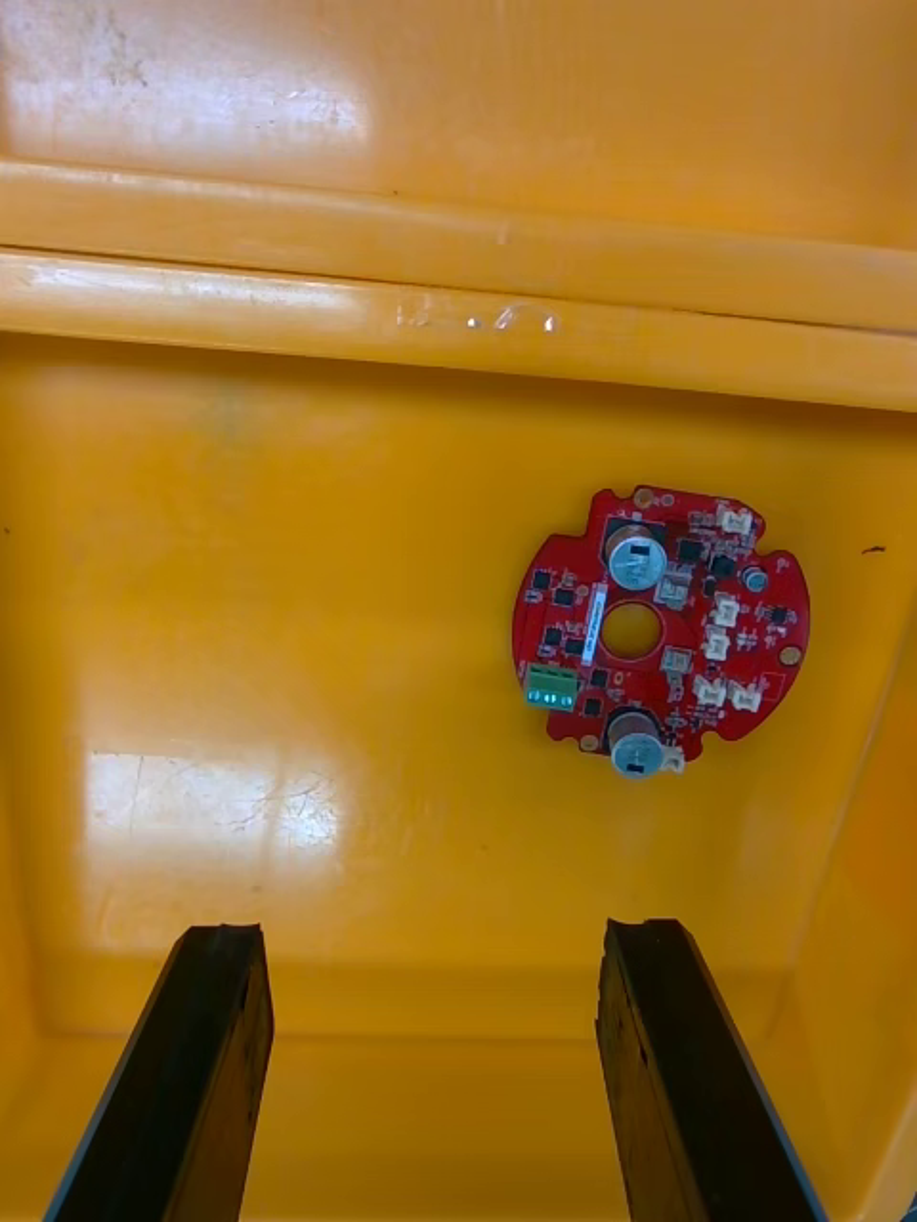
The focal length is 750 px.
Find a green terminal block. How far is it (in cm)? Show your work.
Location: (562, 690)
Opposite edges: (526, 685), (576, 691)
Apparent size = sqrt((576 - 526)**2 + (691 - 685)**2) = 50 px
Physical size ~ 1.6 cm
Distance = focal length * physical size / apparent size = 750 * 1.6 / 50 = 24.0 cm
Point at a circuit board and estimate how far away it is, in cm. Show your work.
Location: (730, 634)
Opposite edges: (517, 594), (803, 657)
Apparent size = sqrt((803 - 517)**2 + (657 - 594)**2) = 293 px
Physical size ~ 9.1 cm
Distance = focal length * physical size / apparent size = 750 * 9.1 / 293 = 23.3 cm
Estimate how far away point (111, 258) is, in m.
0.141
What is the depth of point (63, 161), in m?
0.189
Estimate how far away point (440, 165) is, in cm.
19.5
